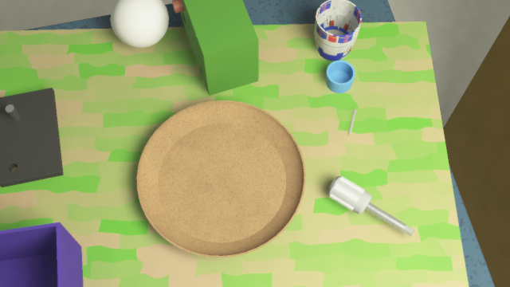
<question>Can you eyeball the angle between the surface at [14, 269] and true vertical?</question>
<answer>90°</answer>
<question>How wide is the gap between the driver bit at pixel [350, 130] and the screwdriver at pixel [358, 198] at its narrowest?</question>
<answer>0.057 m</answer>
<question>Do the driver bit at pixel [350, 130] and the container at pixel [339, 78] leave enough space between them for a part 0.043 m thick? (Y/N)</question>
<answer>N</answer>
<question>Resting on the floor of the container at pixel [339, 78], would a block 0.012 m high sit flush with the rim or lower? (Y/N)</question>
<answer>Y</answer>
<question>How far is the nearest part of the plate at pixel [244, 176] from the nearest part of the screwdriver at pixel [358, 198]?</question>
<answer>0.025 m</answer>
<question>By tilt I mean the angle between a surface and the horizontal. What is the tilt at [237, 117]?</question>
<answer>33°</answer>
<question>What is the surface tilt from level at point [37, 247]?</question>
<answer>90°</answer>
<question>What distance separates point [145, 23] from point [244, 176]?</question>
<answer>0.204 m</answer>
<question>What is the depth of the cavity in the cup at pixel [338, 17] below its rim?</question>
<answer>0.056 m</answer>
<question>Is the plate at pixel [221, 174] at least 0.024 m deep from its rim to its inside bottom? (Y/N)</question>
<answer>N</answer>
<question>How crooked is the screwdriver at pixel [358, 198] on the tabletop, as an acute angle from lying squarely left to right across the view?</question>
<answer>34°</answer>
